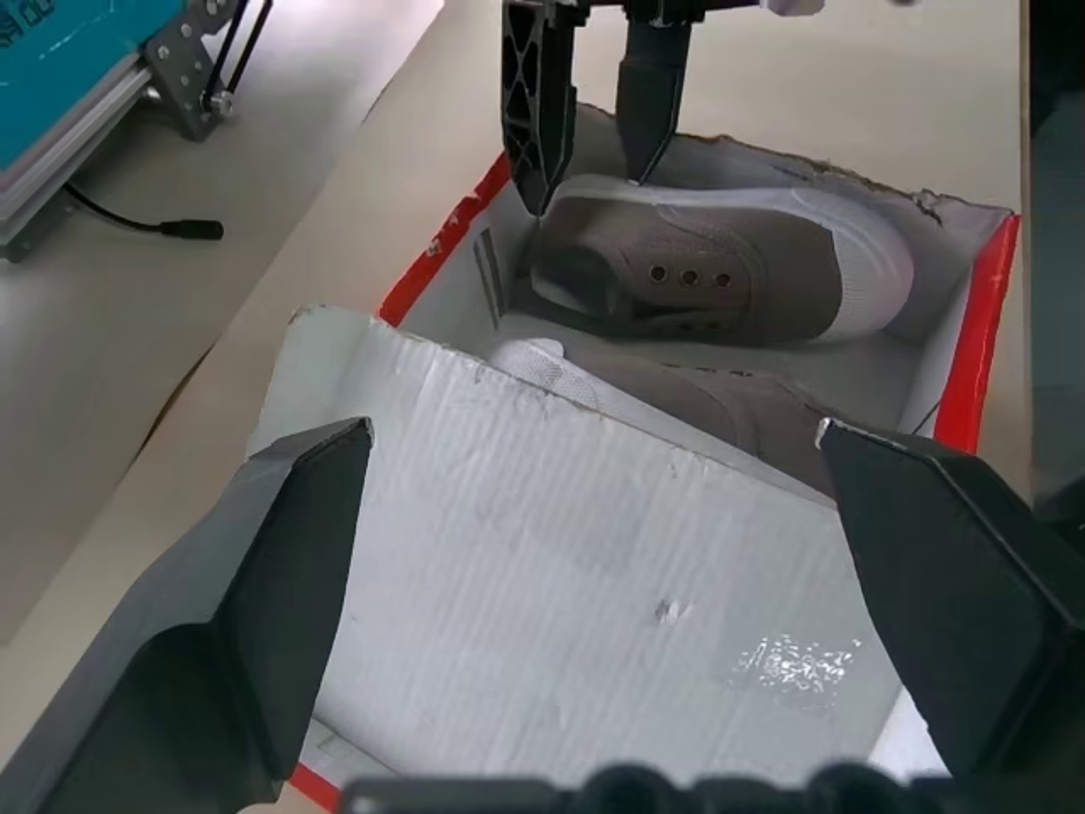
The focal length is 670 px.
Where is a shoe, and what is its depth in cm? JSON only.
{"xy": [733, 267], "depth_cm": 26.4}
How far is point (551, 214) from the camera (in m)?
0.29
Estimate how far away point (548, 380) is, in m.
0.23
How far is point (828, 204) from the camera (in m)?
0.26
